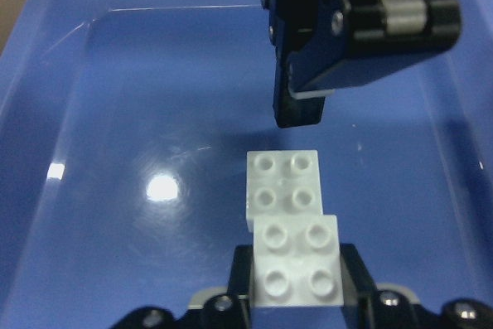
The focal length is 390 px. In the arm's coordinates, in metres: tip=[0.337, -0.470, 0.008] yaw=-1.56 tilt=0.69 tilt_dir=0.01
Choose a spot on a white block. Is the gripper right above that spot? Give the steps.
White block: at (297, 263)
Going straight down, the gripper lands at: (295, 268)
Gap right in the picture ≈ 0.000 m
Gap up in the picture ≈ -0.002 m
Picture right, in the arm's axes = (cos(yaw), sin(yaw)) = (cos(-1.56), sin(-1.56)) = (0.011, -1.000)
Picture up, in the arm's axes = (-sin(yaw), cos(yaw)) = (1.000, 0.011)
Move = gap right × picture right + gap up × picture up = 0.000 × (0.011, -1.000) + (-0.002) × (1.000, 0.011) = (-0.002, 0.000) m
Goal = tip + move = (0.337, -0.470) + (-0.002, 0.000) = (0.335, -0.470) m
Length of the move = √((-0.002)² + 0.000²) = 0.002 m
Lined up (within 0.02 m)? 0.002 < 0.02, so yes
